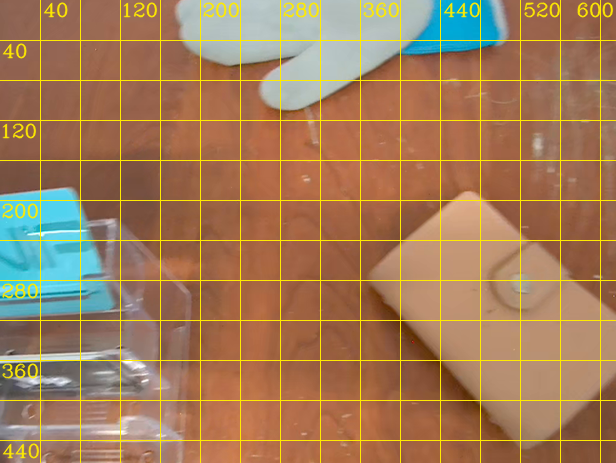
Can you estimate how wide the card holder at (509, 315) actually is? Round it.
Around 0.08 meters

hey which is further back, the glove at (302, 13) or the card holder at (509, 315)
The glove

